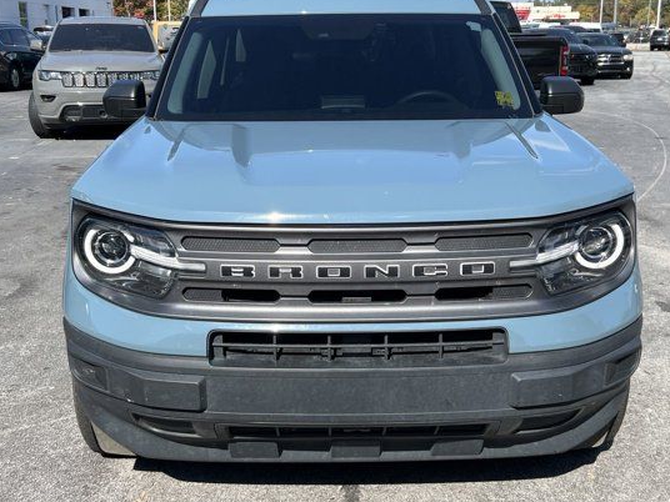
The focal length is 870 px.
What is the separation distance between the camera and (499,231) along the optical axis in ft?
8.47

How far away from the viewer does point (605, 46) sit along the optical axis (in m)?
27.5

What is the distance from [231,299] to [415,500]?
105cm

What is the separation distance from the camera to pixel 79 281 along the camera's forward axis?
2772mm

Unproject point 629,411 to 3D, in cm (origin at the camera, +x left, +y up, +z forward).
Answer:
(-128, -70, 376)

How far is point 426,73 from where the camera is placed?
13.5 ft

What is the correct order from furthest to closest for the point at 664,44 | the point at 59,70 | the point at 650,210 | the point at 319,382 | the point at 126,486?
the point at 664,44 → the point at 59,70 → the point at 650,210 → the point at 126,486 → the point at 319,382

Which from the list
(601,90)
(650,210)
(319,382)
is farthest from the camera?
(601,90)

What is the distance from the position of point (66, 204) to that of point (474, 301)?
6556mm

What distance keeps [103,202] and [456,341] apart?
1182 mm

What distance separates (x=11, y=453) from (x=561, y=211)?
7.64ft

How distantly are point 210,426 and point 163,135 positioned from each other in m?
1.33

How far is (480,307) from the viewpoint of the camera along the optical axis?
2.57 meters

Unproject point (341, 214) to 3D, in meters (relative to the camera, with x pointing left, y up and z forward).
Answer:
(-0.02, 0.11, 2.54)

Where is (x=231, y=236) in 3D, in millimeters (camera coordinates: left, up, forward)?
(305, 43, 2564)

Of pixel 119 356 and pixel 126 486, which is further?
pixel 126 486

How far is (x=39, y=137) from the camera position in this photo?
13080 millimetres

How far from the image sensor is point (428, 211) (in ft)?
8.38

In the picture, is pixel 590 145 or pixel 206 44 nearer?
pixel 590 145

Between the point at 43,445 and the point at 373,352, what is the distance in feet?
5.47

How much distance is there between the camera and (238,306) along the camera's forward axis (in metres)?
2.57

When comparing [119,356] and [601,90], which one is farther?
[601,90]

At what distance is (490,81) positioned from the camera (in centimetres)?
410
